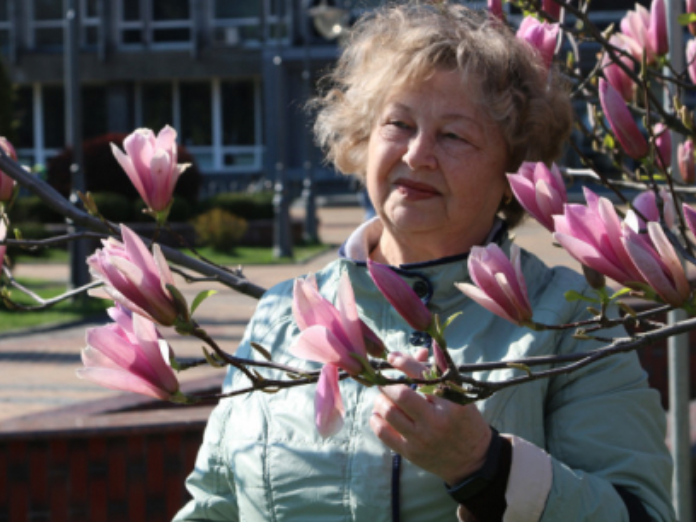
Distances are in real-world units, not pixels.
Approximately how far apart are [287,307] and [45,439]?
2.06m

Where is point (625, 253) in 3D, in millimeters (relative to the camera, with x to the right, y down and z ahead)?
(316, -9, 1472)

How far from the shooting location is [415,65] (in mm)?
2327

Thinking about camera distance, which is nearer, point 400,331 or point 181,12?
point 400,331

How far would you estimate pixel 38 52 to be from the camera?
37986 mm

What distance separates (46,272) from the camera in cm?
1884

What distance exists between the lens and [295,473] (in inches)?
87.7

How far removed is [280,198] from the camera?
1987cm

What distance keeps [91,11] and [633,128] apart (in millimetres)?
38032

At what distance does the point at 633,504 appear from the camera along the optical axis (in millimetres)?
2062

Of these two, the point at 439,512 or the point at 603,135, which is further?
the point at 603,135

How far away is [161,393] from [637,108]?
177 cm

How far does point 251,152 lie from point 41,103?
6466 millimetres

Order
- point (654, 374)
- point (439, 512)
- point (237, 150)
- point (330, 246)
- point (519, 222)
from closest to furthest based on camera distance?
point (439, 512)
point (519, 222)
point (654, 374)
point (330, 246)
point (237, 150)

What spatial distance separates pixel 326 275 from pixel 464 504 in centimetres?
70

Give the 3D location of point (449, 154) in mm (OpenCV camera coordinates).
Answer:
(182, -191, 2317)

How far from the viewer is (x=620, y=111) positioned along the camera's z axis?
2.00 meters

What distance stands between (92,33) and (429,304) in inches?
1488

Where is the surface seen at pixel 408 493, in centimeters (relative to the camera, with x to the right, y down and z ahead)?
(10, 38, 214)

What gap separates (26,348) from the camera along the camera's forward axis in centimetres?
1170

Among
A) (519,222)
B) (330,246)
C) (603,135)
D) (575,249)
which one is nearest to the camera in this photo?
(575,249)

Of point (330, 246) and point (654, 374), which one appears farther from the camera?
point (330, 246)

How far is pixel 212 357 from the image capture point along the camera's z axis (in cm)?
154
